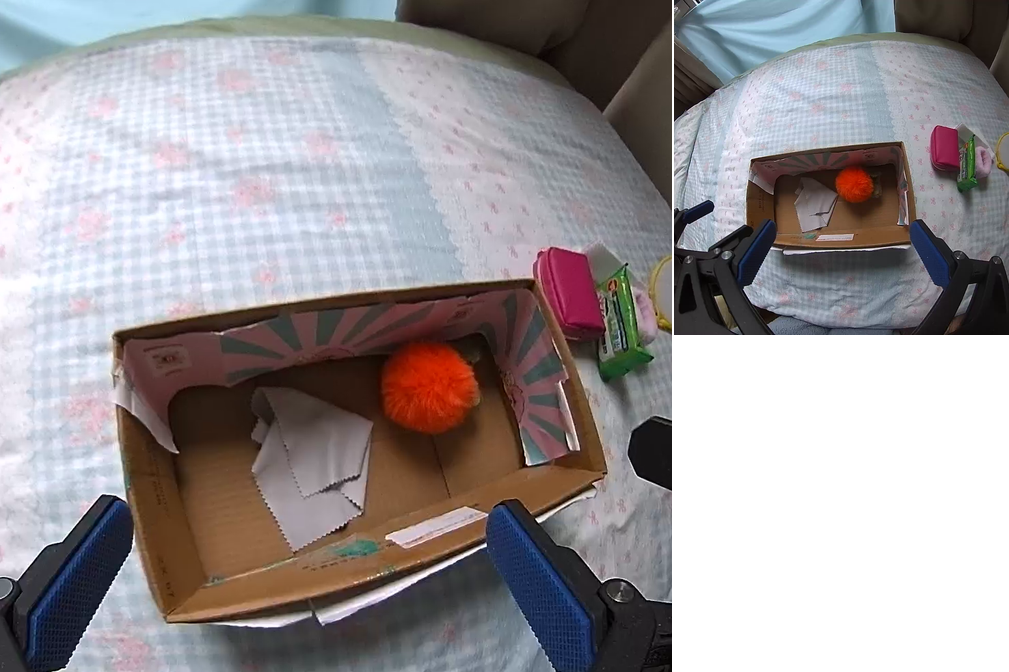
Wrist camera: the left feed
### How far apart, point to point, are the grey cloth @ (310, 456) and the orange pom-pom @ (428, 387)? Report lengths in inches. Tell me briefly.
About 4.2in apart.

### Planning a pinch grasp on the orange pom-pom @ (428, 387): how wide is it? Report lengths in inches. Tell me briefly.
Best guess: 3.0in.

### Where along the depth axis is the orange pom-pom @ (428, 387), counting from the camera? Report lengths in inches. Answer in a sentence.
It's 11.7in away.

